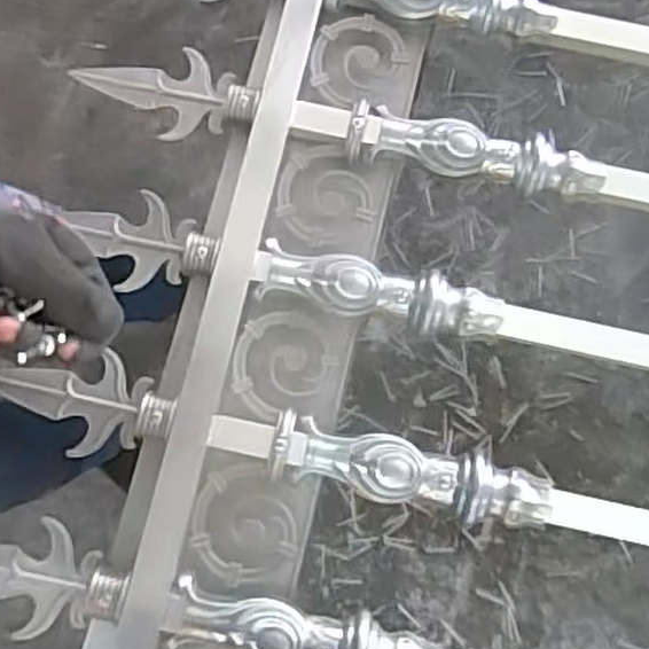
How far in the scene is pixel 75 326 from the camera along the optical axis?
43.2cm

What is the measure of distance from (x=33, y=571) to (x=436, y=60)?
1.028m

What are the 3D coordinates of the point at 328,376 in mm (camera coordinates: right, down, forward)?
(4, 41, 682)

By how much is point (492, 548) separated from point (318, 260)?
780mm

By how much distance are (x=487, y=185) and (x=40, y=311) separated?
3.384 ft

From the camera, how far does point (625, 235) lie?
1.326 meters

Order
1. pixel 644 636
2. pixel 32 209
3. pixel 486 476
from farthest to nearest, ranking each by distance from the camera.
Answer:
pixel 644 636 > pixel 486 476 > pixel 32 209

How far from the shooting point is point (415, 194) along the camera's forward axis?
1344 millimetres

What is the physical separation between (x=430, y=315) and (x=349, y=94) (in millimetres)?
211

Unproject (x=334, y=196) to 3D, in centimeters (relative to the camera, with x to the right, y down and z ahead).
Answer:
(0.8, -10.9, 68.6)

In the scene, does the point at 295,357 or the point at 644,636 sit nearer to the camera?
the point at 295,357

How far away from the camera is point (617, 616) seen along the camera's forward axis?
128.3cm

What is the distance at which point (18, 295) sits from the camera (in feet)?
1.381

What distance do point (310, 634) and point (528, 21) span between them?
528 mm

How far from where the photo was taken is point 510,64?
135.1cm

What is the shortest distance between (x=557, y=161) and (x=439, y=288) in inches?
5.82

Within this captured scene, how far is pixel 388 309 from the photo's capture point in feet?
2.180

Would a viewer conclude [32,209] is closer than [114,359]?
Yes

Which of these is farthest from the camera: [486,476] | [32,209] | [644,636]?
[644,636]

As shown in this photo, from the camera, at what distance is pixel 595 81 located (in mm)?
1359

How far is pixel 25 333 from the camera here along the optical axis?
0.411 metres

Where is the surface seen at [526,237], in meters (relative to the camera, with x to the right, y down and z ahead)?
(0.336, -0.145, 1.341)

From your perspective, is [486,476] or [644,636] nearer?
[486,476]
